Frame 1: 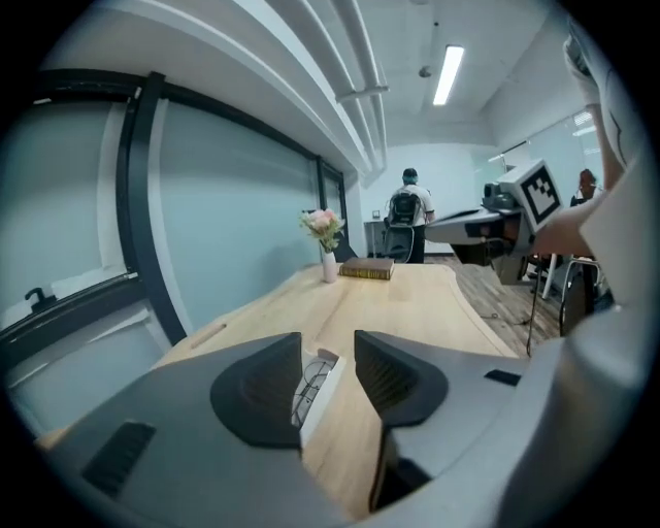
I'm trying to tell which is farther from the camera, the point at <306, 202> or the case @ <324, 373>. the point at <306, 202>
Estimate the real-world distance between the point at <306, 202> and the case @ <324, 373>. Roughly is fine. 1.6 meters
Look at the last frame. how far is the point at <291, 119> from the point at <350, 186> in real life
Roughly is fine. 1.7 meters
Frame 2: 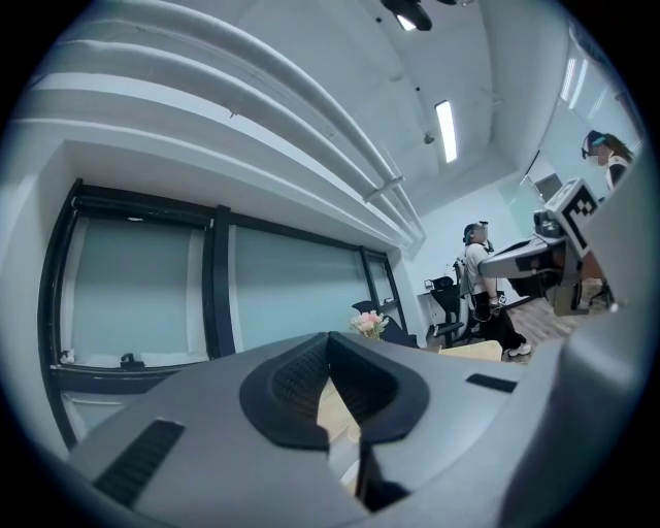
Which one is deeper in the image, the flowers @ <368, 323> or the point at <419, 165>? the point at <419, 165>
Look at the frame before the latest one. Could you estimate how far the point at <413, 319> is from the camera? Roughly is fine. 0.4 meters
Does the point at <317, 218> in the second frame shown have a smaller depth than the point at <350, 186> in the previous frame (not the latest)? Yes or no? yes
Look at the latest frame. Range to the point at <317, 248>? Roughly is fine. 1.5 meters
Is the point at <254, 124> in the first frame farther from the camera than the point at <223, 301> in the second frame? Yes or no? yes
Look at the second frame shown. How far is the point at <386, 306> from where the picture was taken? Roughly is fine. 2.2 meters
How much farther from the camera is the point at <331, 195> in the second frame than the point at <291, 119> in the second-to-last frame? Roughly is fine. 0.4 meters
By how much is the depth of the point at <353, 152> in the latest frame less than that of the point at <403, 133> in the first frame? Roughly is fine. 0.7 meters
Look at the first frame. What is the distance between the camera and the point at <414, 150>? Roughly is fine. 2.7 meters
